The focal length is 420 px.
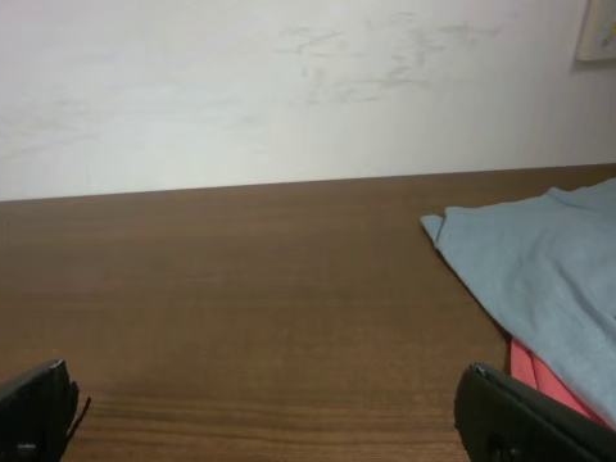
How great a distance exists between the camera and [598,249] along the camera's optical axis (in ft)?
1.308

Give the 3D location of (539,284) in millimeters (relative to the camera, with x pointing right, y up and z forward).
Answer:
(193, -45, 369)

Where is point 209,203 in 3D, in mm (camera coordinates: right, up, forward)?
(-140, 39, 579)

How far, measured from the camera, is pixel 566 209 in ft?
1.567

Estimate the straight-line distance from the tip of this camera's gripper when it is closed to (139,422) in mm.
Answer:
233

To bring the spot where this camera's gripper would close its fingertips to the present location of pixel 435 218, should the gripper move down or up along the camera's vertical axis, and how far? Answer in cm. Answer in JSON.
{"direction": "up", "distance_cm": 4.9}

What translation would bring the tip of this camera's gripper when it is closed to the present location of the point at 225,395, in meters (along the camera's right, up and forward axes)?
(-0.050, -0.085, 0.201)

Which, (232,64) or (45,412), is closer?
(45,412)

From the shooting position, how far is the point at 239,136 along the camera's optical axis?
1.947ft

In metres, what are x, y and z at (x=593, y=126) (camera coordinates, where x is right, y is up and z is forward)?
(0.381, 0.141, 0.598)

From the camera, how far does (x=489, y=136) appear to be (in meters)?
0.603

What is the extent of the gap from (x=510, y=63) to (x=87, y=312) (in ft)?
1.905

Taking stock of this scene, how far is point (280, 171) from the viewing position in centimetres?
62.1

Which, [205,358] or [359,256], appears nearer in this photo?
[205,358]

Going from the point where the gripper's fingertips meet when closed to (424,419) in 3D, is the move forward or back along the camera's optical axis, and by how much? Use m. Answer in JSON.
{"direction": "forward", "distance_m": 0.181}

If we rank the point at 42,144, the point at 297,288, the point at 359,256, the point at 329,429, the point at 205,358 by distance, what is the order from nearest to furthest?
1. the point at 329,429
2. the point at 205,358
3. the point at 297,288
4. the point at 359,256
5. the point at 42,144

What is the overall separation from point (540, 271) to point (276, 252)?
0.815 ft

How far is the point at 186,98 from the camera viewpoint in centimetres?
56.5

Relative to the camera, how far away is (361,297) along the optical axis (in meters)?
0.385

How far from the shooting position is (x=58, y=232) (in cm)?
52.9

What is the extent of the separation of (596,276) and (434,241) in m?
0.138

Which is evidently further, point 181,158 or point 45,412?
point 181,158

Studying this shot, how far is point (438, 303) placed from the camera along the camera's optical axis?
0.374 m

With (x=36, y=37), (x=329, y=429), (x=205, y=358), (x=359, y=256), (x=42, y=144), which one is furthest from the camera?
(x=42, y=144)

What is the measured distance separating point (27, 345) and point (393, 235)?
1.251 ft

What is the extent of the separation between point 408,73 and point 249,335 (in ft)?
1.330

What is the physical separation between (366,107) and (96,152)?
40.0 cm
